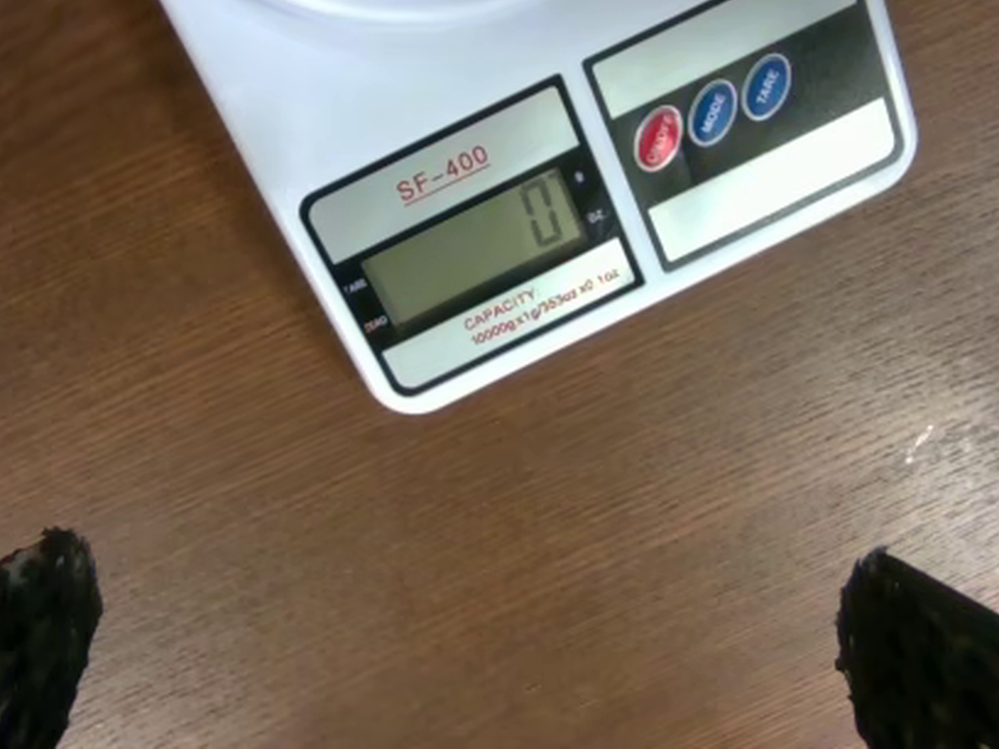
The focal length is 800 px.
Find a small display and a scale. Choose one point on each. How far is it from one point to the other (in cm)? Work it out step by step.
Small display: at (517, 226), depth: about 19.0 cm
Scale: at (549, 74), depth: about 18.1 cm
Gap across the image: about 3.4 cm
Depth gap = 19.0 - 18.1 = 0.9 cm
Distance = sqrt(gap across the image^2 + depth gap^2) = sqrt(3.4^2 + 0.9^2) = 3.5 cm
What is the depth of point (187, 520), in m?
0.21
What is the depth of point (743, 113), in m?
0.19
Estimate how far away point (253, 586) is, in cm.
21.9
